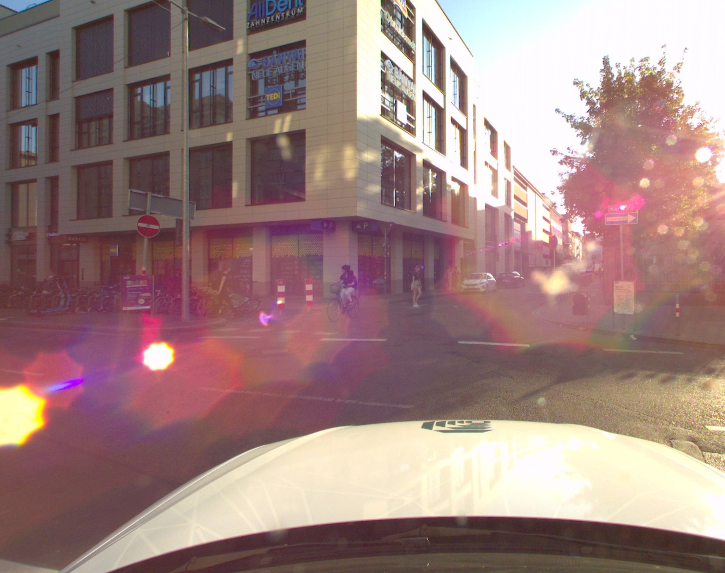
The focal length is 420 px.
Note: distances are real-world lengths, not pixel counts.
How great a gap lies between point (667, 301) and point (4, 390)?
17.5m

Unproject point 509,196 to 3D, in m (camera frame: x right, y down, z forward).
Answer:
(18.95, -11.25, 50.67)

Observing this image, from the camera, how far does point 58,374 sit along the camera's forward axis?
7629 millimetres

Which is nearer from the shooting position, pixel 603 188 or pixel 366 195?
pixel 603 188

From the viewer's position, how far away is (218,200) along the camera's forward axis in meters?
56.4

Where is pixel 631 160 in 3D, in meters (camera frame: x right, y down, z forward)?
(10.21, -4.71, 14.08)

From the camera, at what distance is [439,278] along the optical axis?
31.8 m

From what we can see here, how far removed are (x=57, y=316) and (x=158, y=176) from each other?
162 ft

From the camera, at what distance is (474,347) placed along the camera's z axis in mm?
8099

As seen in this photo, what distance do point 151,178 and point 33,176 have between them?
29.2 m

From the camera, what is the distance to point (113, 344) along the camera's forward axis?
10.2 metres

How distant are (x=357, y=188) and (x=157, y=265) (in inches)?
656

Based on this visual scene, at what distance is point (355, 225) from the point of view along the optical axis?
69.6 feet

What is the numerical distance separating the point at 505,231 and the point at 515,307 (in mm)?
37356

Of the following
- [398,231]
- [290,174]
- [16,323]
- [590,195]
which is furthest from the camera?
[290,174]

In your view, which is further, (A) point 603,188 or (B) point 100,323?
(A) point 603,188

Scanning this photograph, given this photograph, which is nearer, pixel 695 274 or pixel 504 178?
pixel 695 274

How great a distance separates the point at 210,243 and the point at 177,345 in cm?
1792

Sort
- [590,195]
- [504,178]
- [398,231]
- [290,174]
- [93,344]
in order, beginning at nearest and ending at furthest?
[93,344]
[590,195]
[398,231]
[504,178]
[290,174]

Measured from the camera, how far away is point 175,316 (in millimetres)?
15374

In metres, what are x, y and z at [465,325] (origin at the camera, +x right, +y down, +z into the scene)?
(2.94, 1.09, 11.54)

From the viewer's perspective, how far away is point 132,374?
736 cm

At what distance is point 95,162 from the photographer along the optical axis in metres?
29.4
